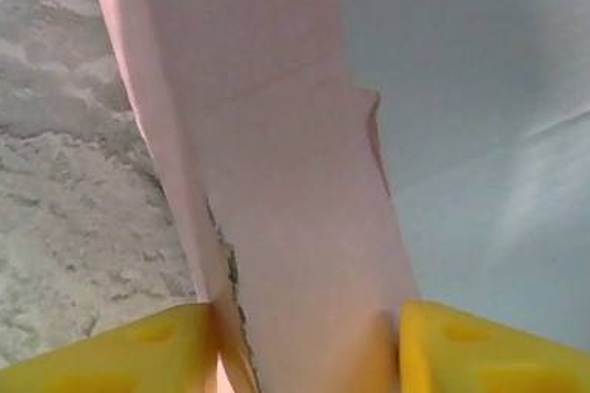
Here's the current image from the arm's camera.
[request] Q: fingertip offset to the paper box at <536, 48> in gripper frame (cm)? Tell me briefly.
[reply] It needs 5.6 cm right, 2.2 cm up and 7.0 cm forward.
